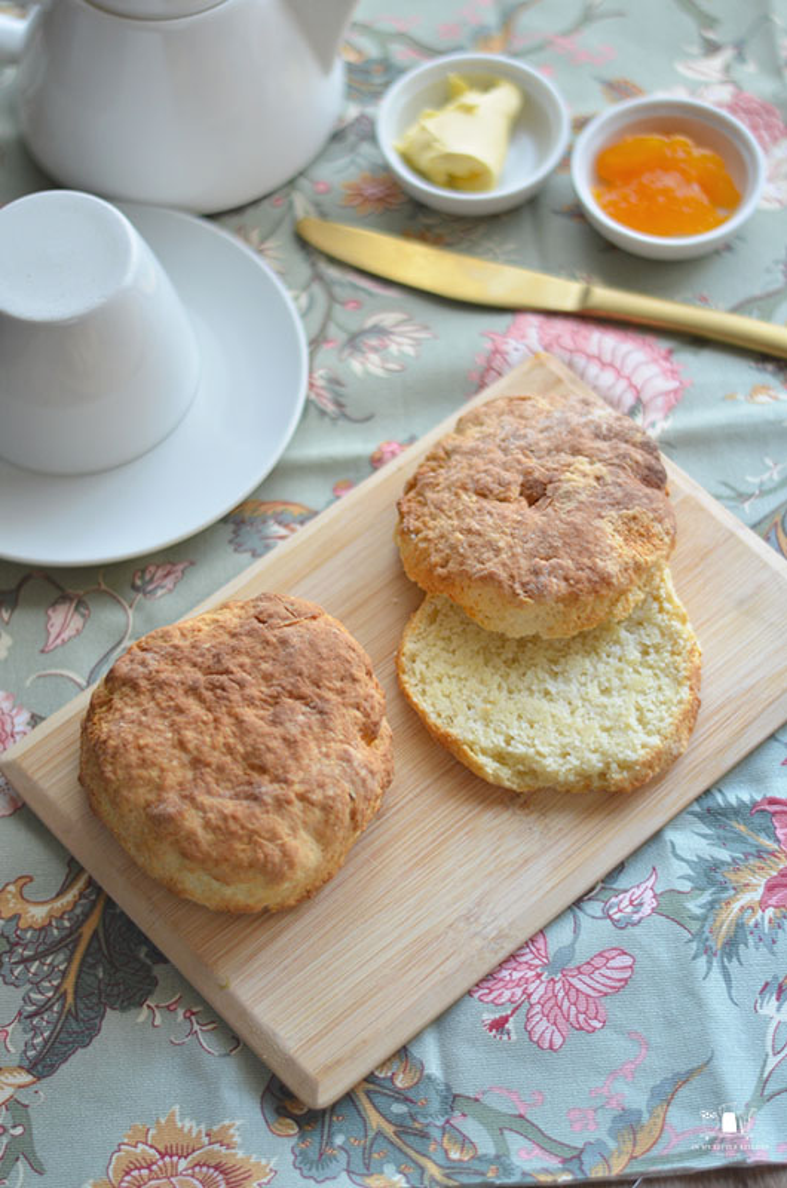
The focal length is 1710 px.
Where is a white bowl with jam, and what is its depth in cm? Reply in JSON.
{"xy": [664, 183], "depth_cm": 54.3}
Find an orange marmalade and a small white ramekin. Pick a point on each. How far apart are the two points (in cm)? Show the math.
Orange marmalade: pixel (664, 184), depth ≈ 54.3 cm
Small white ramekin: pixel (670, 123), depth ≈ 55.7 cm
Difference in the image plane ≈ 2.4 cm
Depth difference = 55.7 - 54.3 = 1.4 cm
Straight-line distance = sqrt(difference in the image plane^2 + depth difference^2) = sqrt(2.4^2 + 1.4^2) = 2.8 cm
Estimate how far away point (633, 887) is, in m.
0.458
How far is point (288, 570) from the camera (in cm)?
48.4
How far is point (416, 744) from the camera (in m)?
0.463
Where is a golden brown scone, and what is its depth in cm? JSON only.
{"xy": [241, 752], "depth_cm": 43.2}
